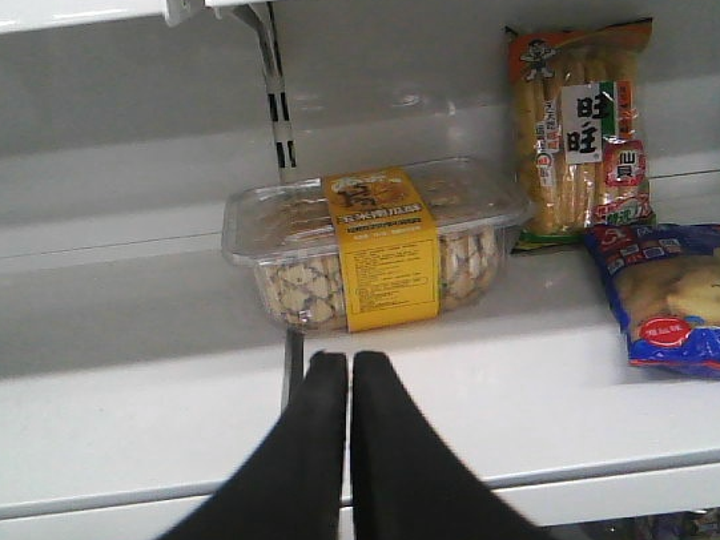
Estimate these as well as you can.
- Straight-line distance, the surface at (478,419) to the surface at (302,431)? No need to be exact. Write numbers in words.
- thirty-five centimetres
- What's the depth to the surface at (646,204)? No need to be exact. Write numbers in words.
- sixty centimetres
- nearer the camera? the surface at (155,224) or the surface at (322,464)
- the surface at (322,464)
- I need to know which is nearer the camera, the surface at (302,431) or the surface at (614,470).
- the surface at (302,431)
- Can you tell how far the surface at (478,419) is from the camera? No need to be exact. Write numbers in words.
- forty-two centimetres
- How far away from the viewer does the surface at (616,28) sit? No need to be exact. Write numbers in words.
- fifty-nine centimetres
